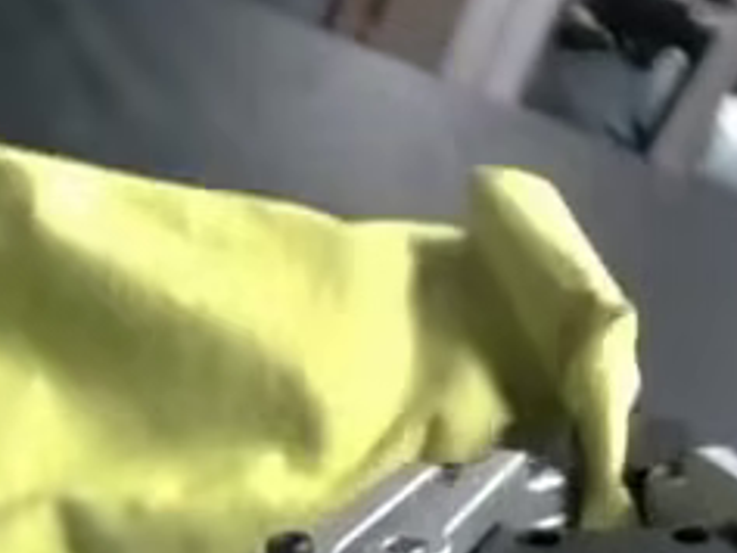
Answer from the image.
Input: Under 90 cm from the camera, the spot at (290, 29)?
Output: yes
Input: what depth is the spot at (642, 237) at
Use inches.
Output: That's 21.1 in.
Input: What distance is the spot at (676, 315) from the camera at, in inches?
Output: I'd say 18.9 in.
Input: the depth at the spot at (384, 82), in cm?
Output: It's roughly 56.3 cm from the lens.
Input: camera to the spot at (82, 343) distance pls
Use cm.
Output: That's 28.3 cm.
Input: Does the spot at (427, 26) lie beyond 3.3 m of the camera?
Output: no
